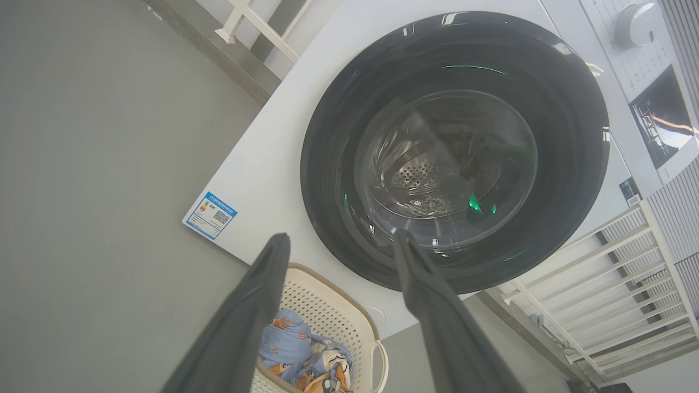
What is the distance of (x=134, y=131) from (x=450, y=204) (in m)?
0.752

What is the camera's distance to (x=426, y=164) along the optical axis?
50.0cm

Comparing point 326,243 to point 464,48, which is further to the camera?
point 326,243

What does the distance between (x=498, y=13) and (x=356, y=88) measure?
195 mm

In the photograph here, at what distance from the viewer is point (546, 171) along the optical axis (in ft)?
1.382

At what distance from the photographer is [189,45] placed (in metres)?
1.081

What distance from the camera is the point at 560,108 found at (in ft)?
1.181

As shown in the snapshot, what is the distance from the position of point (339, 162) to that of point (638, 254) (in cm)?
219.6

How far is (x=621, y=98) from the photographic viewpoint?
38.1cm

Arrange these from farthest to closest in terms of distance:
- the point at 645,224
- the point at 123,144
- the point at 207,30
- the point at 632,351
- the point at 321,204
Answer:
the point at 632,351
the point at 645,224
the point at 207,30
the point at 123,144
the point at 321,204

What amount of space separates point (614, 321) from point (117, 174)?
3039 millimetres

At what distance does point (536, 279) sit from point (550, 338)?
76.0 cm

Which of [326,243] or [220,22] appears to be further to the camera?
[220,22]

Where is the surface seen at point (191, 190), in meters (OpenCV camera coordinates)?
(-0.388, -0.054, 0.644)

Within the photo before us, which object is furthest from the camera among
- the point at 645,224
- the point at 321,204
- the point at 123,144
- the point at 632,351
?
the point at 632,351

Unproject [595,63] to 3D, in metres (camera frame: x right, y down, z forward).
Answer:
(0.347, -0.212, 0.359)

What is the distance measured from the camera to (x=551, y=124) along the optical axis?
1.242ft

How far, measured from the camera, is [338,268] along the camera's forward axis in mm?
596

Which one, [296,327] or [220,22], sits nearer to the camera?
[296,327]

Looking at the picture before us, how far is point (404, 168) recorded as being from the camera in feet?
1.674

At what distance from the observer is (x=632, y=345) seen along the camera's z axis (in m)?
2.105

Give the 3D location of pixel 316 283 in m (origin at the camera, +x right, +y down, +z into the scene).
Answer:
(-0.075, 0.158, 0.590)

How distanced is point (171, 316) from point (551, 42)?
69.6cm
